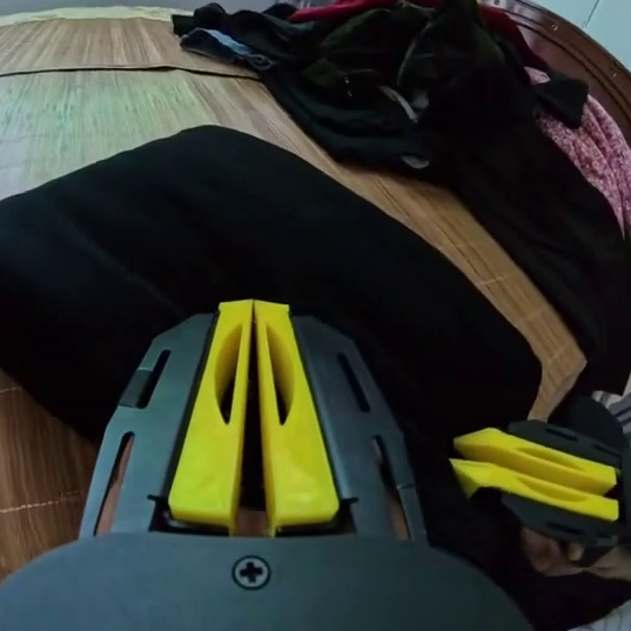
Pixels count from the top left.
Operator: How much distance separates the camera from pixel (280, 82) (cm)?
Robot: Roughly 55.2 cm
Operator: Say how far pixel (15, 546) is from pixel (386, 154). Give it in cm.
Robot: Roughly 60.5 cm
Operator: Which one's further back, pixel (410, 208) or pixel (170, 458)?
Robot: Pixel (410, 208)
Operator: Relative to the camera, is pixel (386, 154) nearer than pixel (193, 601)? True or false?
Robot: False
Operator: Give the depth of pixel (15, 546) relative to the camera. Give it in cm.
Robot: Roughly 9.4 cm
